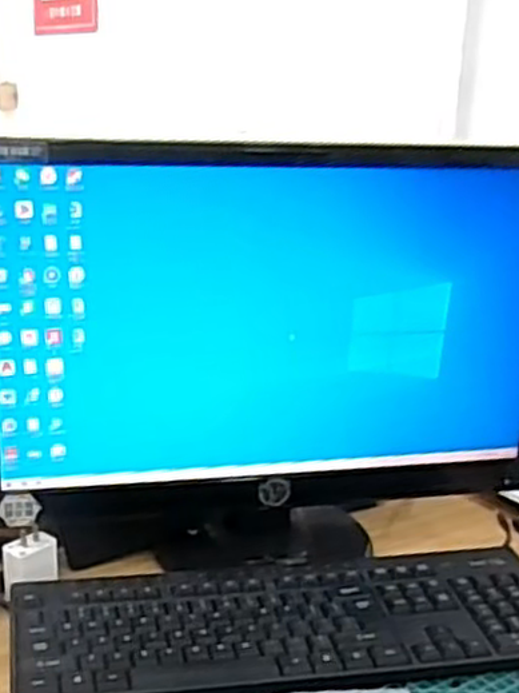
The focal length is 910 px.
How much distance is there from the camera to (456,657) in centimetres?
66.1

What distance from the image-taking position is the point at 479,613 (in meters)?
0.71

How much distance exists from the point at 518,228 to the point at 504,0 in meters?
0.70

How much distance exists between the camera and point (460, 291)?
785 mm

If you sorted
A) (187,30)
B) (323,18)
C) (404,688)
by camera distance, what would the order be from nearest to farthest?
(404,688)
(323,18)
(187,30)

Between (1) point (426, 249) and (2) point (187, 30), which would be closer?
(1) point (426, 249)

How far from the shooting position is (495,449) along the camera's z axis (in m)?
0.86

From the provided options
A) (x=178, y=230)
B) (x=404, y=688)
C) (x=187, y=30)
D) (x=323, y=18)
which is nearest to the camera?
(x=404, y=688)

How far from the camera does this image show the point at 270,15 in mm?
1826

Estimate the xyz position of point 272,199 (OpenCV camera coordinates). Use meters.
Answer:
(0.010, -0.116, 0.732)

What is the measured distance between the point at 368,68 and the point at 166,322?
1.03 metres

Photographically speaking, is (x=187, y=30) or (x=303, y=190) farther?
(x=187, y=30)

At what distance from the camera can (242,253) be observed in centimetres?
73.9

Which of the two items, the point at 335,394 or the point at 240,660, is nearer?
the point at 240,660

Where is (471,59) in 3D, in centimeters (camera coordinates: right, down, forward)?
(31.4, -42.4, 138.9)

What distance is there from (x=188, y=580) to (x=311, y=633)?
11.1 centimetres

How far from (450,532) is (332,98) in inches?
41.15

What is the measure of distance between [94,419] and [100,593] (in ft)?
0.46

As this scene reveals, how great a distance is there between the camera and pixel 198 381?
0.76 metres

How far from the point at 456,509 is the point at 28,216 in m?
0.52

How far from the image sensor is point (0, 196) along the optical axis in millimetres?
664

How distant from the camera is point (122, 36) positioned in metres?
2.23

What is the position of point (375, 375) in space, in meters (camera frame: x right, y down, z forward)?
(0.100, 0.026, 0.792)
